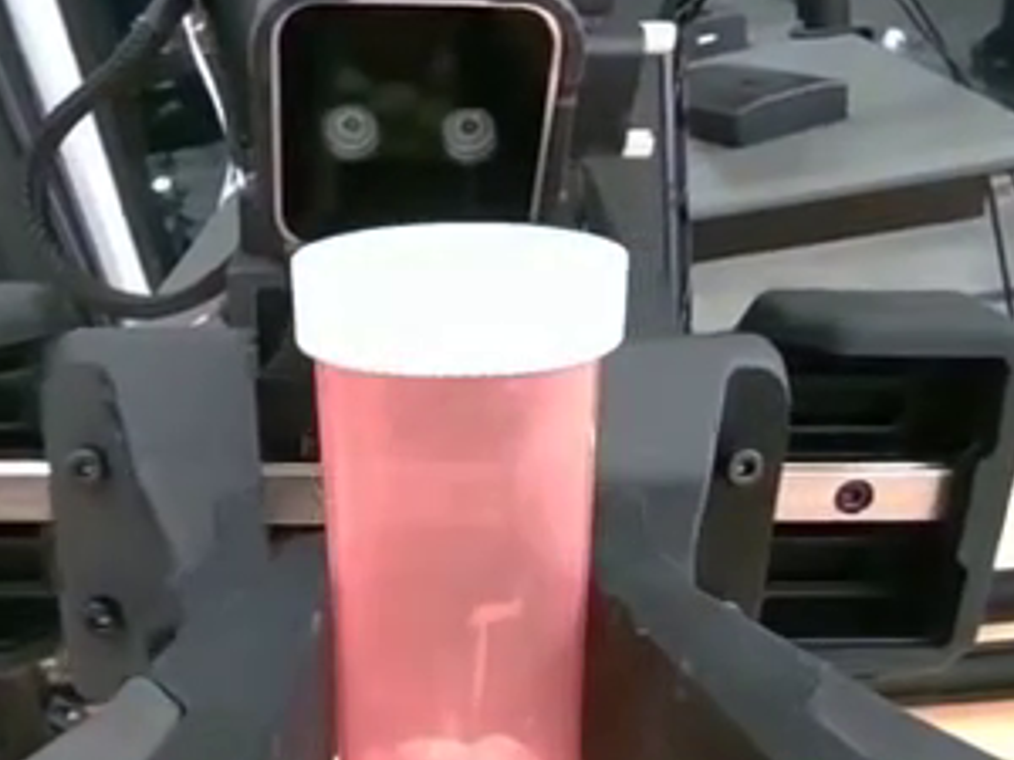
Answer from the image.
The estimate for the length of the white cap seen at column 441, row 302 is 2.7 cm.
